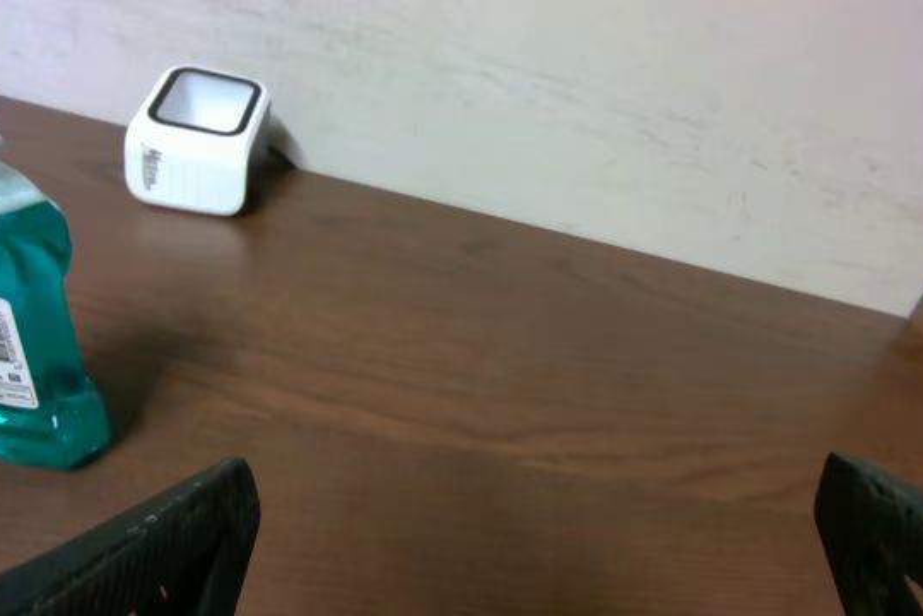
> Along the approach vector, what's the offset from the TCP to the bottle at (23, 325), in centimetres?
11 cm
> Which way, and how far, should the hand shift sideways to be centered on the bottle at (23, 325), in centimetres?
left 19 cm
